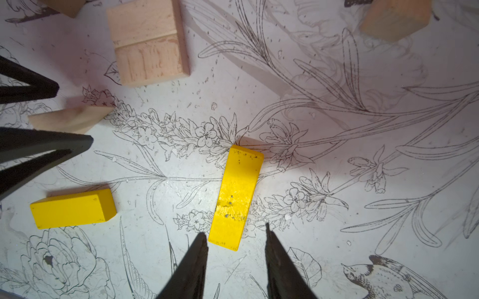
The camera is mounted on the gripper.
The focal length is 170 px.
If this image were shown on a transparent display and viewed from its back, is the yellow wooden bar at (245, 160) to the right or left of the small tan block at (395, 19)? Answer in JSON.
Answer:
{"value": "right"}
Using top-left origin pixel coordinates, which of the small tan block at (395, 19) or the yellow wooden bar has the maximum vertical coordinate? Answer in JSON.
Answer:
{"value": "the yellow wooden bar"}
Would the small tan block at (395, 19) have to shift right in the image to move horizontally toward the yellow wooden bar? Answer in JSON.
Answer:
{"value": "no"}
